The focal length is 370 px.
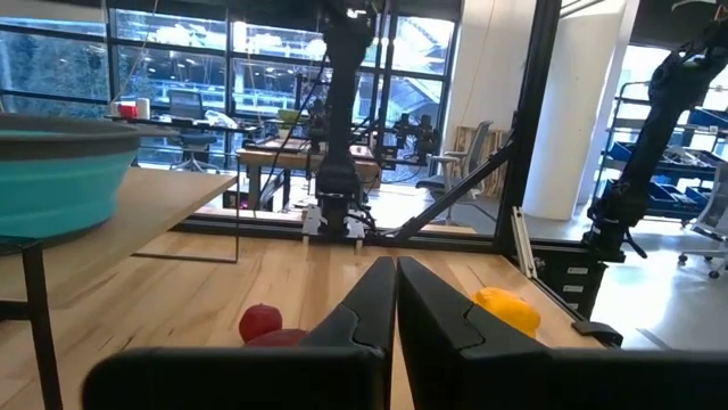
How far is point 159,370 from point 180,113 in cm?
443.9

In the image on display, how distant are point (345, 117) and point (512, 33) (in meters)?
3.77

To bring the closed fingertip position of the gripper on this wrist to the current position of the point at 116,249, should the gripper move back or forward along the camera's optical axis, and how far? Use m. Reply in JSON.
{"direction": "forward", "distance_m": 0.163}

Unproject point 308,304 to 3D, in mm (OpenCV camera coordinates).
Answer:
(-80, 132, 509)

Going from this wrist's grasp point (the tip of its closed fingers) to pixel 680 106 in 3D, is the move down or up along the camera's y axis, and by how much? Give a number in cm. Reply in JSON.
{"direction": "up", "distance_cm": 20.9}

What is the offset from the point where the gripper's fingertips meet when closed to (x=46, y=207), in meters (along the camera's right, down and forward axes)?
(-0.227, -0.020, 0.137)

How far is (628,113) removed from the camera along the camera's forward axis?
402.7 cm

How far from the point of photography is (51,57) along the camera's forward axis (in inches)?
155.55

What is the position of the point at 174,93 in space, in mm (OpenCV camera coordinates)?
(-2031, -1216, 3875)

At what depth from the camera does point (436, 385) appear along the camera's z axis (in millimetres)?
68

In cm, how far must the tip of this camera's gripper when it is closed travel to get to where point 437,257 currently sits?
63.5

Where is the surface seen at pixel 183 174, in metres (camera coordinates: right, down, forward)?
(-0.270, -0.050, 0.543)

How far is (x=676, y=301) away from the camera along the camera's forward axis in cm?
280.1

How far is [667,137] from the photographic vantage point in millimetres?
701

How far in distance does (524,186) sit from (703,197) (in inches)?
162.46

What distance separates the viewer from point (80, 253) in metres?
0.26

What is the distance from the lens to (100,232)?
0.30 m

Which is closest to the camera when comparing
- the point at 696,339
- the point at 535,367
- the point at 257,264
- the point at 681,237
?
the point at 535,367

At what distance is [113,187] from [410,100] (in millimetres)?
3858

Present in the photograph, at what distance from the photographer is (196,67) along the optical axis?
3936 mm

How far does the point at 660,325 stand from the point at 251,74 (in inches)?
164.25

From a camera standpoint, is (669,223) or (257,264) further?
(669,223)

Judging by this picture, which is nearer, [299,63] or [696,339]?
[696,339]

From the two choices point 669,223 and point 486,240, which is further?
point 669,223

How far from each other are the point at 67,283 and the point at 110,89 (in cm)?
477.7

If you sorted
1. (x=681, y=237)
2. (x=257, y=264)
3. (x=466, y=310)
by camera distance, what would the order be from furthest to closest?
(x=681, y=237), (x=257, y=264), (x=466, y=310)

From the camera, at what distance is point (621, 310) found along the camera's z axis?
101.15 inches
